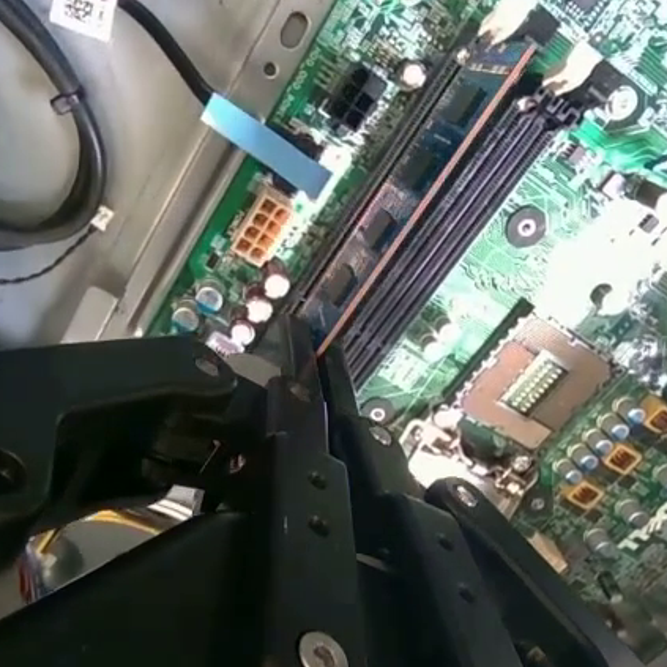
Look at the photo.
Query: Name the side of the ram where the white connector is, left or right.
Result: left
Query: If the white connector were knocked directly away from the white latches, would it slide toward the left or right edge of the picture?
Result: left
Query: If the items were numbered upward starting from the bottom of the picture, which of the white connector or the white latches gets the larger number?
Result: the white latches
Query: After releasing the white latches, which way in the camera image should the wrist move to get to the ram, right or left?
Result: left
